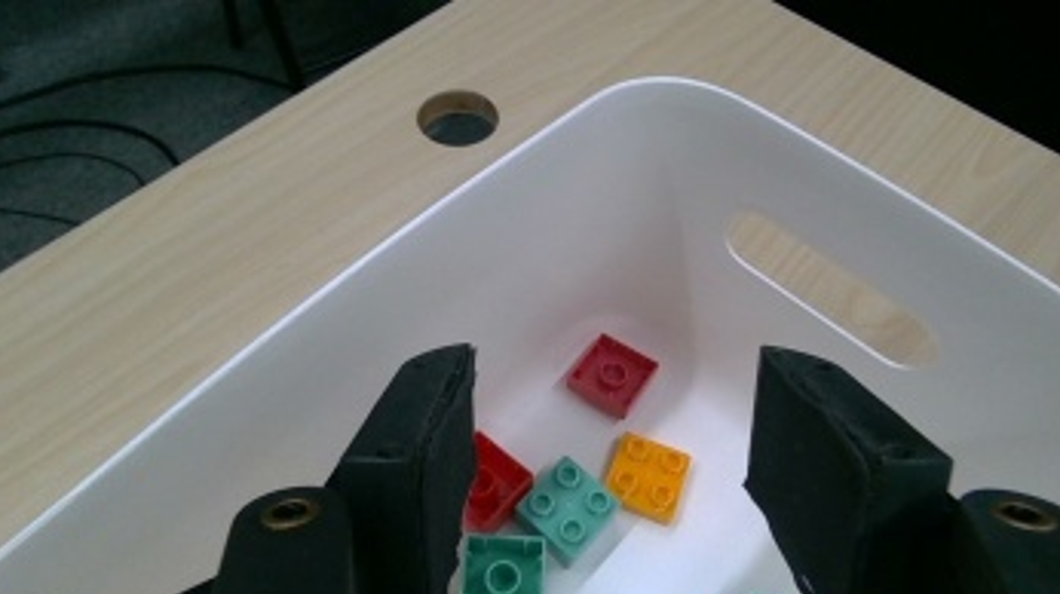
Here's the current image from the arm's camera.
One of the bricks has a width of 34 mm.
